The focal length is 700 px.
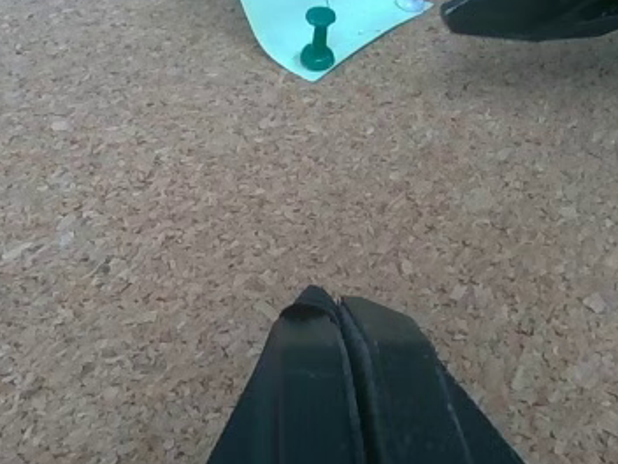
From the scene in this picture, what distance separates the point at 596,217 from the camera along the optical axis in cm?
13.0

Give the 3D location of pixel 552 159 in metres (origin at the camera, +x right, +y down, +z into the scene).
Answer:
(0.049, -0.015, 0.142)

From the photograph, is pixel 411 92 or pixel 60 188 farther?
pixel 411 92

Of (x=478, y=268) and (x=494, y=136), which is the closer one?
(x=478, y=268)

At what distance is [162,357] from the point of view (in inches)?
4.11

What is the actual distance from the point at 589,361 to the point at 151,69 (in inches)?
4.37

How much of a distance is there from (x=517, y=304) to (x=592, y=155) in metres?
0.046

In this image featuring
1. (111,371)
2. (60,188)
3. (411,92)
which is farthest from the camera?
(411,92)

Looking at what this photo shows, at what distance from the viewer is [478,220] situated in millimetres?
128

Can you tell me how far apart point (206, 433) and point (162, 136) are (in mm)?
69

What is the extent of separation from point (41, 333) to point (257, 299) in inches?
1.36

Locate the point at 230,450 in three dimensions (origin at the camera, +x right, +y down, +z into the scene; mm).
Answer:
(-9, 25, 76)

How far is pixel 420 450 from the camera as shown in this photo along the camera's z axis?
6.6cm

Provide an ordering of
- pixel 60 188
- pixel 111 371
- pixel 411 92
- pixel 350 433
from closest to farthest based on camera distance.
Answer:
pixel 350 433, pixel 111 371, pixel 60 188, pixel 411 92

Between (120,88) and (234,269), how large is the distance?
60 millimetres

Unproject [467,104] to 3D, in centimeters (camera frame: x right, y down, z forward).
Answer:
(3.5, -2.8, 15.4)

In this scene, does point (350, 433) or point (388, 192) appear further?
point (388, 192)

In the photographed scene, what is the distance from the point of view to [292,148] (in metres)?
0.141

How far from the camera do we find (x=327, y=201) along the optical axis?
13.1 cm

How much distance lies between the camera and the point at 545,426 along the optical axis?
0.326 ft

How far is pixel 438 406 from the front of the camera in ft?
0.239

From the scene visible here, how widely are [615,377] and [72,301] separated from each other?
86mm

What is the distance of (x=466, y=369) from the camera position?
10.5 cm
